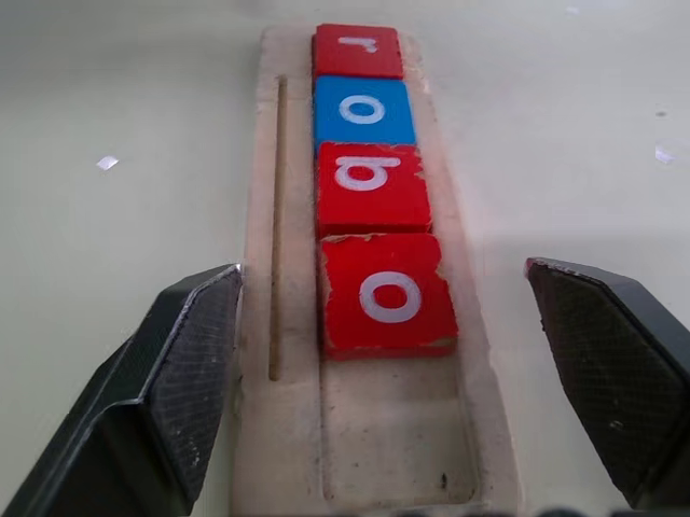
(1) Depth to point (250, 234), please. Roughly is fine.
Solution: 12 centimetres
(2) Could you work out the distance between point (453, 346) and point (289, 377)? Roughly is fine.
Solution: 4 centimetres
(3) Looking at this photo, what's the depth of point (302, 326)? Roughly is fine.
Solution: 10 centimetres
